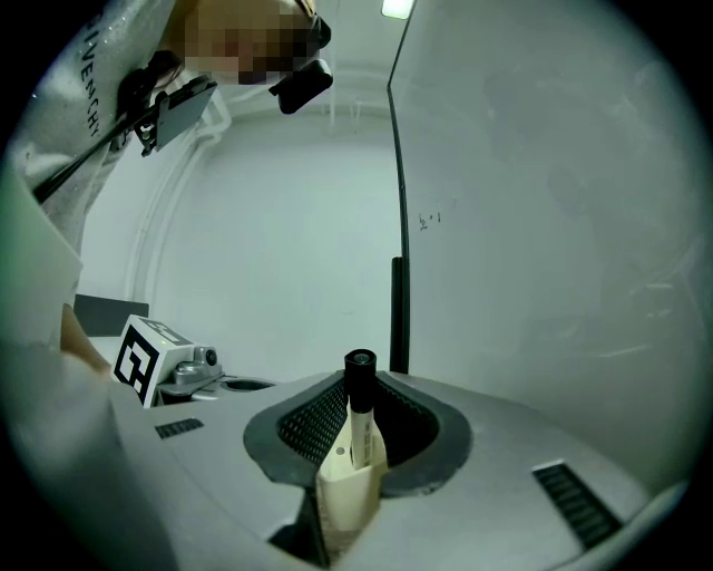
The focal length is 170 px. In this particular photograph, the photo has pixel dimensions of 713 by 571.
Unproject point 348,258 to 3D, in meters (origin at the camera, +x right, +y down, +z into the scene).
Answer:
(-0.084, -0.219, 1.376)

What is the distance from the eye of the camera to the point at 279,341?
123.4 centimetres

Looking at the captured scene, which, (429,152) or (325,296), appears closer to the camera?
(429,152)

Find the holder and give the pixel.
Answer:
(348,495)

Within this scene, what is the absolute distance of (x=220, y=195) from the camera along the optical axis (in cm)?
134.7

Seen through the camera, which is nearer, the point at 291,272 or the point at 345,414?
the point at 345,414

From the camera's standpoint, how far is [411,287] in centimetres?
21.6

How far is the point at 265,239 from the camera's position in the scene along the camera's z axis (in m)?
1.331

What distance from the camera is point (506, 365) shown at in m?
0.077

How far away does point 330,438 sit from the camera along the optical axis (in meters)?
0.076

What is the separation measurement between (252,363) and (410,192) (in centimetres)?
156.8

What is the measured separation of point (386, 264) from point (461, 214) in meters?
1.290

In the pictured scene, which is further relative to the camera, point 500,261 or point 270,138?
point 270,138

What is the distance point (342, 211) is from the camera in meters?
1.431

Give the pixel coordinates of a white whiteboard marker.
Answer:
(358, 436)

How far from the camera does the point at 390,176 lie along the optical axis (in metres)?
1.537

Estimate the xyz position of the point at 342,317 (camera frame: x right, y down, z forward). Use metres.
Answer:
(-0.124, 0.256, 1.307)

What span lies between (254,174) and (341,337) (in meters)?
1.830

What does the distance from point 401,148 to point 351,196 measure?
4.388ft
